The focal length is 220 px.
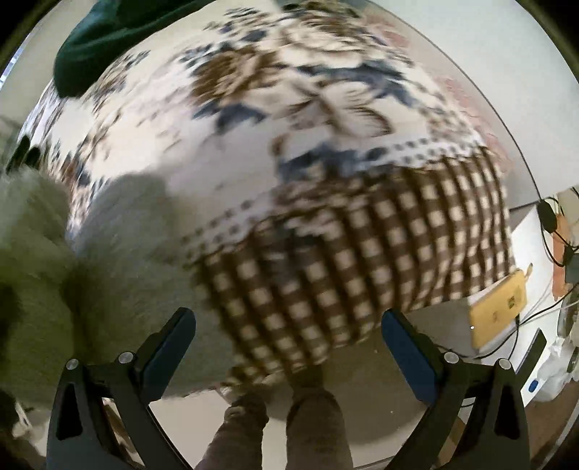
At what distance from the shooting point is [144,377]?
0.177ft

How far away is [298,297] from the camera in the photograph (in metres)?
0.18

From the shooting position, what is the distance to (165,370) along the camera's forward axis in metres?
0.07

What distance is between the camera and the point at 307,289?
0.582 ft

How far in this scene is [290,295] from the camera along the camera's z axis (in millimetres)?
178

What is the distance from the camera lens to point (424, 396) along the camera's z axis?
0.06 m

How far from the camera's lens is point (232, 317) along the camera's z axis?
0.18 meters

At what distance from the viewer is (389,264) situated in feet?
0.56
